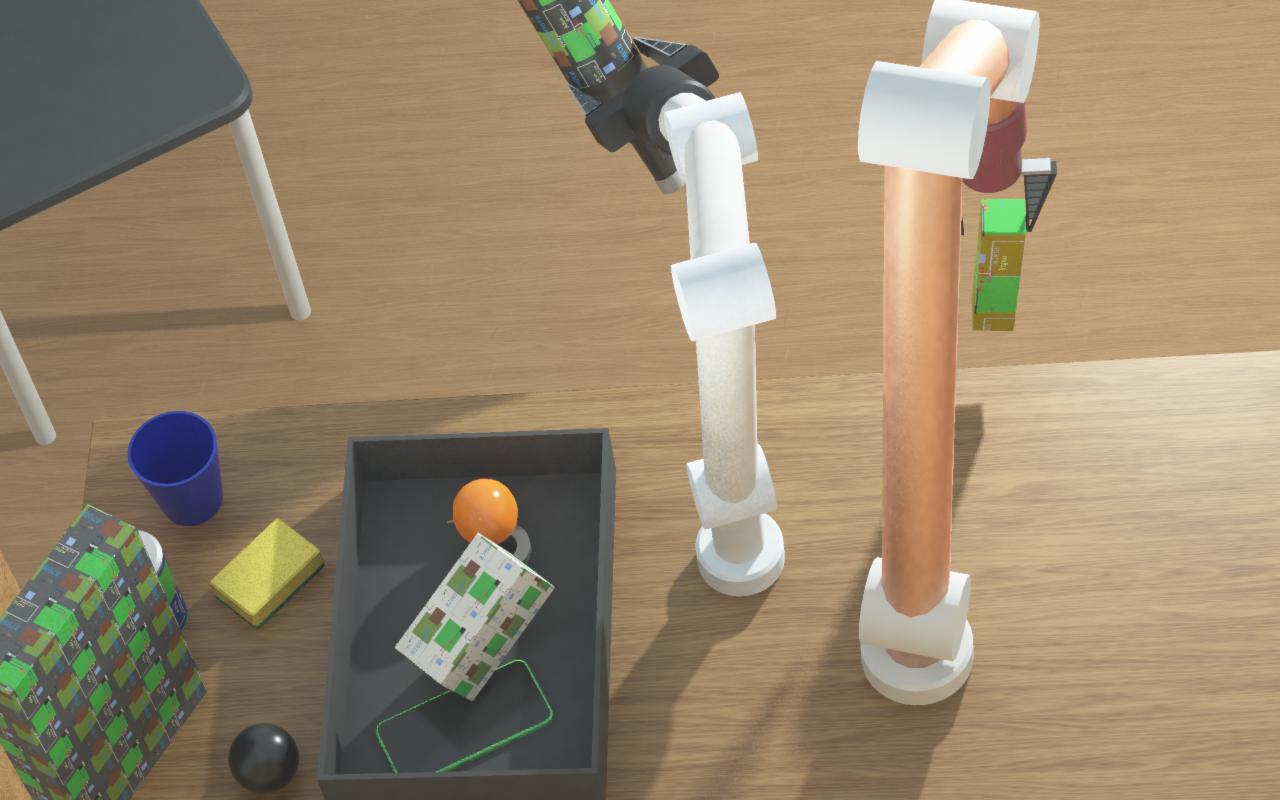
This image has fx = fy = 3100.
(1) What depth would a depth sensor at the camera report for the spot at <742, 557>?
Solution: The spot at <742, 557> sits about 9.8 feet away.
(2) What's the depth to the box at <998, 264>?
Solution: About 9.8 feet from the camera.
(3) Estimate how far the cup at <179, 466> lies from the bottle at <598, 62> in the physical scene.
Solution: My estimate is 1.9 feet.
(4) Find the distance between the bottle at <598, 62> and the camera.
Solution: About 9.9 feet from the camera.
(5) What is the depth value of the cup at <179, 466>?
Solution: 10.3 feet from the camera.
(6) For my depth test, please say which of the spot at <12, 588> and the spot at <464, 573> is the farther object.
Solution: The spot at <12, 588> is farther.
(7) How far away does the spot at <1009, 79> sit from the point where this was shot?
Solution: 8.8 feet from the camera.
(8) Quick one: depth of the spot at <255, 583>?
Solution: Its depth is about 10.0 feet.
